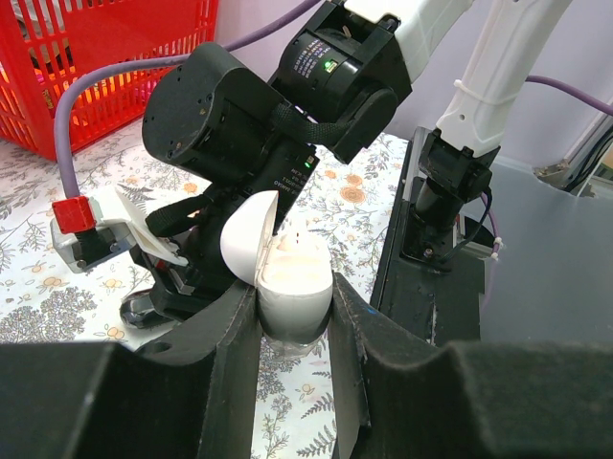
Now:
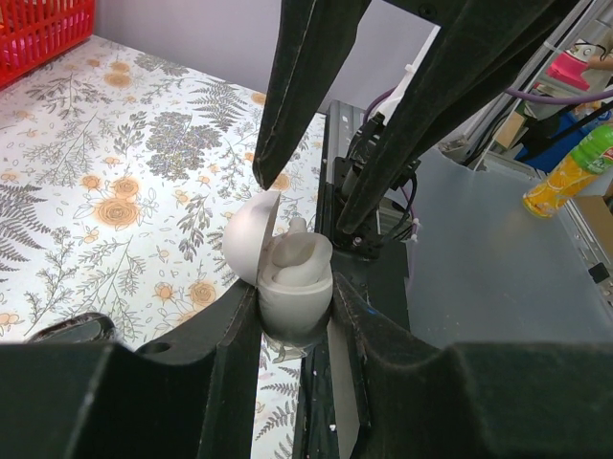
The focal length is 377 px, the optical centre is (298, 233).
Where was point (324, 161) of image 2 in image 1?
[402, 180]
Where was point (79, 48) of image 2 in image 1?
hidden
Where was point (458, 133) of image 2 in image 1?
[558, 157]
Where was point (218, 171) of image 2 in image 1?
hidden
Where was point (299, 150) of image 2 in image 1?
[378, 170]
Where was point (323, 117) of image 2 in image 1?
[406, 142]
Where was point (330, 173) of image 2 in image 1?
[408, 191]
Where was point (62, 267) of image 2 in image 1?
hidden
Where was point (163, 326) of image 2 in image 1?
hidden
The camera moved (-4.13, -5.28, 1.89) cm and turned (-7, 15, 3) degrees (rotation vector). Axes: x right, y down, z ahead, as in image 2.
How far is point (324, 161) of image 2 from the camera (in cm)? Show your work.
In image 1: (402, 180)
Lens distortion: small
With the camera's turn undone = (402, 180) rotated by (7, -15, -3) degrees = (298, 132)
Shift in y = 132 − 161 = -29 px
Pixels from centre = 132 − 233 = -101 px
Depth = (focal length × move down − pixels from centre × move ahead) ÷ shift = (377 × (-5.28) − (-101) × 1.89) ÷ (-29) = (-1990.56 − (-190.89)) ÷ (-29) = -1799.67 ÷ (-29) = 62.1 cm
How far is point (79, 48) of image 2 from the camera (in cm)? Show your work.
In image 1: hidden, so can't triangulate
Depth ≈ 61.3 cm
